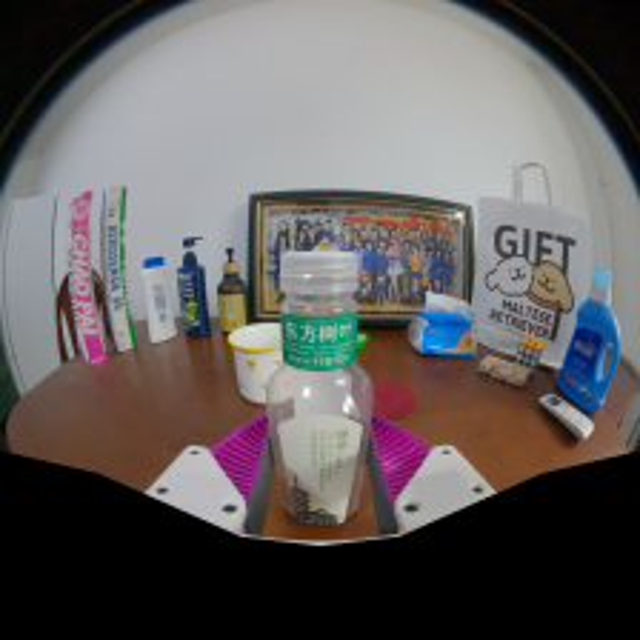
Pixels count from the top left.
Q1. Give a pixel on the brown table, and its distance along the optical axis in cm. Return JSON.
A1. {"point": [144, 415], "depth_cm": 26.1}

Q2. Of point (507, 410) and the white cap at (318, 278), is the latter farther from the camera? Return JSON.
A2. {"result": false}

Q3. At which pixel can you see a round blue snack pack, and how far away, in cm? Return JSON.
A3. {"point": null, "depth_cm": null}

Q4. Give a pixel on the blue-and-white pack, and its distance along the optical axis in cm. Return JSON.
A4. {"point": [444, 327], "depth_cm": 45.4}

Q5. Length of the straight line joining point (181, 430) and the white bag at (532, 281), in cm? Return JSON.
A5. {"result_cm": 65.9}

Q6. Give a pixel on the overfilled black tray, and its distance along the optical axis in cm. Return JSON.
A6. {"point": null, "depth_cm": null}

